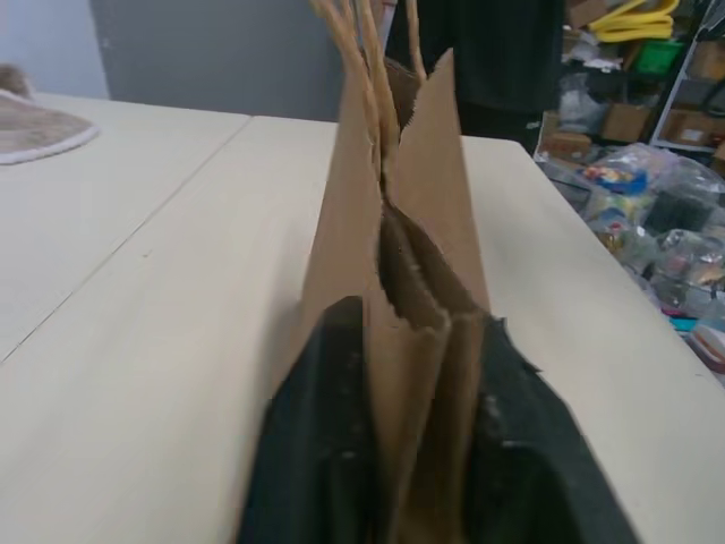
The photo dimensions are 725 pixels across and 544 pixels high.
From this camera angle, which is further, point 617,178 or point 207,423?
point 617,178

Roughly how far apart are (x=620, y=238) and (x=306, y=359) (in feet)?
4.659

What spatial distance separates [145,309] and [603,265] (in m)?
0.355

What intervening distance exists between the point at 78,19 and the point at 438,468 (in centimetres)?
102.0

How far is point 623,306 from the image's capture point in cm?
33.2

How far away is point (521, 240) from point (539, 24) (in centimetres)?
68.8

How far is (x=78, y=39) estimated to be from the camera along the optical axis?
0.800 m

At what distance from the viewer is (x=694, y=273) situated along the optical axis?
3.864ft

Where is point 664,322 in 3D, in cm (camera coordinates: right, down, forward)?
(21.8, 3.8, 32.2)

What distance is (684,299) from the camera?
46.30 inches

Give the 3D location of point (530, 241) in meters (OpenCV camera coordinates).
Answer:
(0.149, -0.026, 0.399)

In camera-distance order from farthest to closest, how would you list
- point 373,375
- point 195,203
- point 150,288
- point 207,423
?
point 195,203
point 150,288
point 207,423
point 373,375

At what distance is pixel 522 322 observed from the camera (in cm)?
29.6

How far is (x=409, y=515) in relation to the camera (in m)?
0.065

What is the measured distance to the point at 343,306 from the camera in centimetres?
7.6

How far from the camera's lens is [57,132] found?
0.491 m

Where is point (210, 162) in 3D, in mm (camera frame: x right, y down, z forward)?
(-166, -117, 482)

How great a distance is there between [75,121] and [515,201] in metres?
0.514

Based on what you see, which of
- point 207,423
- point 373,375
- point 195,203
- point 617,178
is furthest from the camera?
point 617,178

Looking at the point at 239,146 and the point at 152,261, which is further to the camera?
the point at 239,146

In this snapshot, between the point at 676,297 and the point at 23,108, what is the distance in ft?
4.698

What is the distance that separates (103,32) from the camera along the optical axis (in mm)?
824

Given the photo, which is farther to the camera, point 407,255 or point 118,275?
point 118,275
